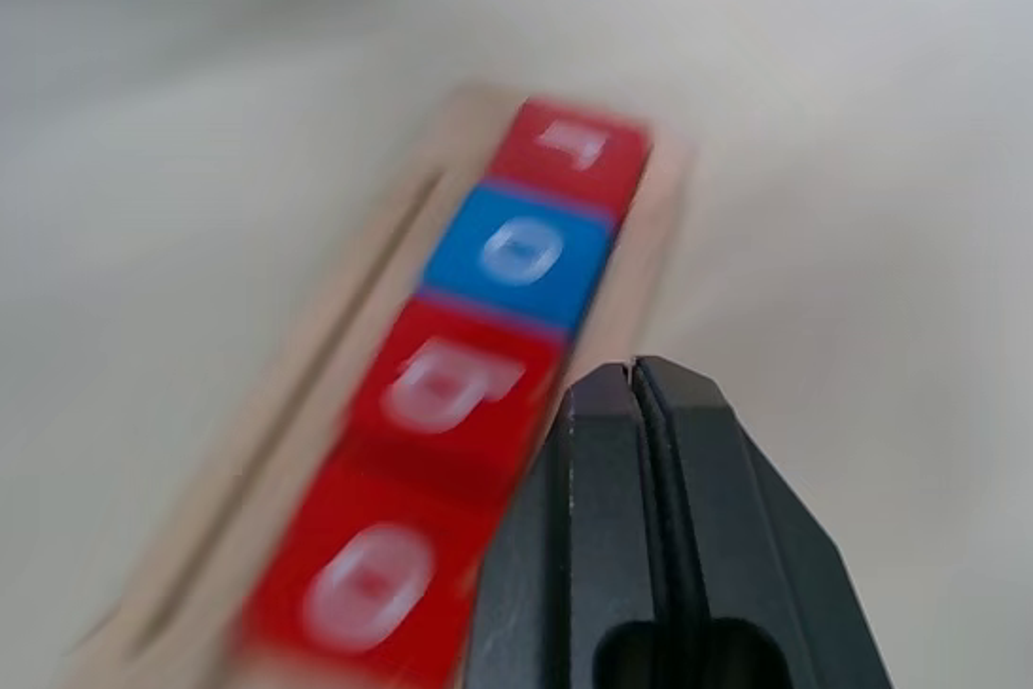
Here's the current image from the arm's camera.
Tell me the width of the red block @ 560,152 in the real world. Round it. It's about 3 cm across.
